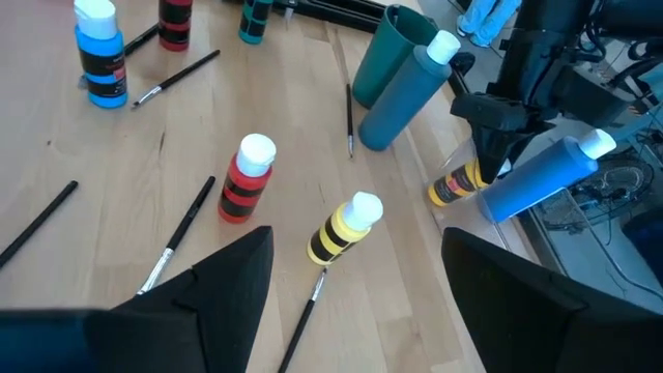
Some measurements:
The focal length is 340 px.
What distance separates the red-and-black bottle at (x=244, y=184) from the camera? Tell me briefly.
Around 26.7 centimeters.
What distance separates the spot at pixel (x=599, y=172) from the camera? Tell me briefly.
Around 167.1 centimeters.
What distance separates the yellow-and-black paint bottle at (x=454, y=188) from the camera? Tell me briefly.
Around 40.1 centimeters.
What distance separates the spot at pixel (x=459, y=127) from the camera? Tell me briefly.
Around 56.5 centimeters.
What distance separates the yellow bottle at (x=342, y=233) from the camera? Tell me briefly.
Around 28.1 centimeters.
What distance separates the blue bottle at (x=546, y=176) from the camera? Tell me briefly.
Around 39.0 centimeters.
